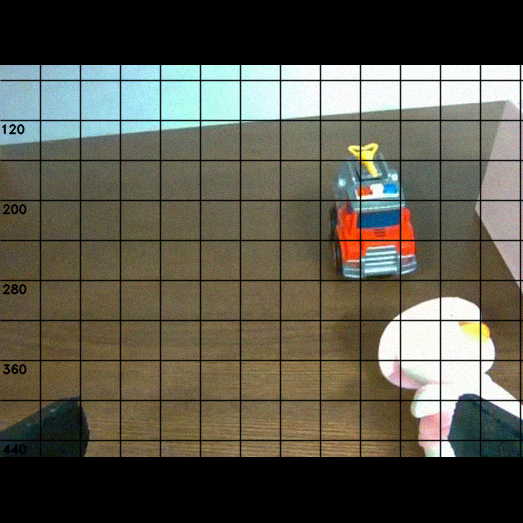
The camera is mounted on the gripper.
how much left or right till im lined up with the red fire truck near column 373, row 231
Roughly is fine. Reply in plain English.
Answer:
Seen from the wrist camera, the red fire truck near column 373, row 231 is offset from the fingertips by 0.08 metres right.
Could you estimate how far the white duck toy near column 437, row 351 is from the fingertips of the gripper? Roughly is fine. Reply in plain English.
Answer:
The separation between the fingertips and the white duck toy near column 437, row 351 measures 0.15 metres.
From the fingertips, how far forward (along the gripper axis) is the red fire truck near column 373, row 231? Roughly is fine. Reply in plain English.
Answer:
Along the gripper's pointing direction, the red fire truck near column 373, row 231 lies ahead of the fingertips by 0.21 metres.
